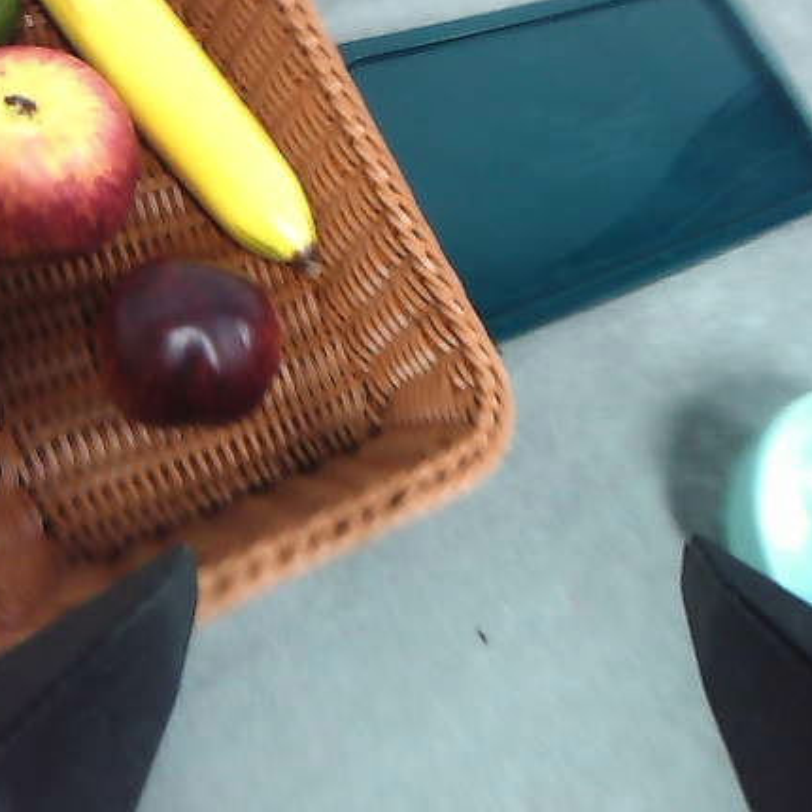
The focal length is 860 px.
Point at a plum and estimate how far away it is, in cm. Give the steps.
Position in the image: (187, 329)
Edge pixels: (99, 341), (280, 341)
Span in the image = 280 - 99 = 181 px
Real span ≈ 5.8 cm
Distance from the camera = focal length · real span / span in the image = 860 · 5.8 / 181 = 27.6 cm
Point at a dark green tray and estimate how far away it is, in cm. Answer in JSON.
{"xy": [593, 140], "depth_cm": 44.4}
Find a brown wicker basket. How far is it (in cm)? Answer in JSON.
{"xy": [19, 495], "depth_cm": 29.7}
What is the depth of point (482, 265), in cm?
39.7
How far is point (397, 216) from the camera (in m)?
0.32
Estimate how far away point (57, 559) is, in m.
0.29
